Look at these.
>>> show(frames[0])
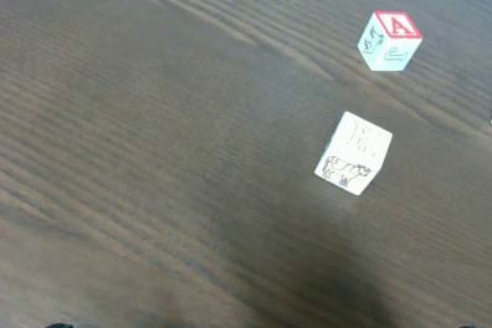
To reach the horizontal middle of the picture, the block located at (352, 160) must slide left.
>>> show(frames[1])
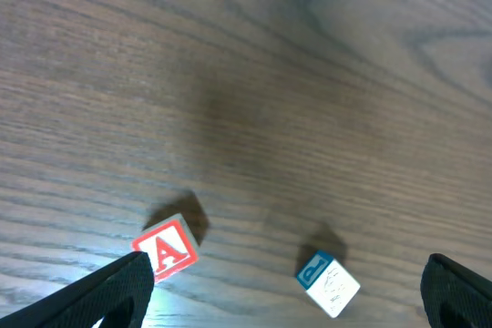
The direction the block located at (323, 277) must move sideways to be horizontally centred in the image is left.
